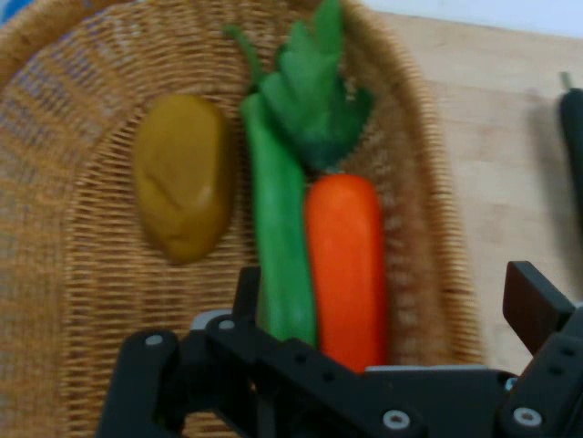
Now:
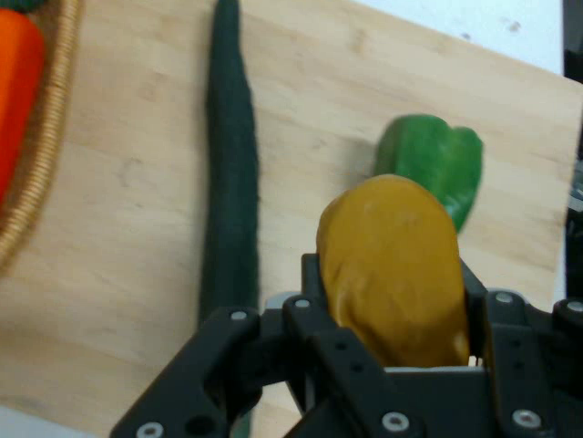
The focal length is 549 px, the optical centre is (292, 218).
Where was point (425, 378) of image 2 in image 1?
on the gripper
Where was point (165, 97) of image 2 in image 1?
[511, 233]
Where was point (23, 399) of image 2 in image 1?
out of view
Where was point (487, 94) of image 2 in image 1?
out of view
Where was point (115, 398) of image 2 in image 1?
out of view
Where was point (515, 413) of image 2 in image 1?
on the gripper
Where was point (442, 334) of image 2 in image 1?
out of view
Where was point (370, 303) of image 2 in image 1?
out of view
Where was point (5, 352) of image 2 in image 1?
out of view
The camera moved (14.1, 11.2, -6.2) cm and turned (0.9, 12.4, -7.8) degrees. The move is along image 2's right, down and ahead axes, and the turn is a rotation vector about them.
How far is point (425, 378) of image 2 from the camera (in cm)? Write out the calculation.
Same point in image 1: it moves with the camera, so can't triangulate
Depth ≈ 11.5 cm
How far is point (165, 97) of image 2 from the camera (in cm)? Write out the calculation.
Same point in image 1: (511, 233)
Lens distortion: small
Corrected for the turn = (511, 233) rotated by (-0.9, -12.4, 7.8) degrees = (379, 261)
Disparity in x = 379 - 165 = 214 px
Pixels from centre = 379 - 292 = 87 px
Depth = (focal length × move right - pixels from centre × move ahead) / disparity = (549 × 14.1 - 87 × (-6.2)) / 214 = (7740.9 - (-539.4)) / 214 = 8280.3 / 214 = 38.7 cm
